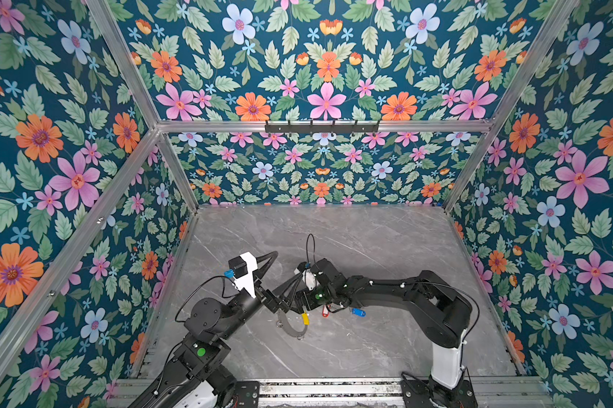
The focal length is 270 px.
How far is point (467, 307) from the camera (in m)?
0.53
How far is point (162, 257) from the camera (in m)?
1.03
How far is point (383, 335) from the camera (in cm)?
86.9
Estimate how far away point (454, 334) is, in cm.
49.0
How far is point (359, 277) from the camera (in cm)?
71.7
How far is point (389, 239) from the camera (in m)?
1.11
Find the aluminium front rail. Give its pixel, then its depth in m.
(352, 394), 0.766 m
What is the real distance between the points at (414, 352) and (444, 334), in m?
0.39
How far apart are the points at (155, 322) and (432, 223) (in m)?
1.17
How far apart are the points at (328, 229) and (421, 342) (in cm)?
54.4
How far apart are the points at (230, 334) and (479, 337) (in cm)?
79.9
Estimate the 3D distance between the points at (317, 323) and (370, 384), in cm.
23.4
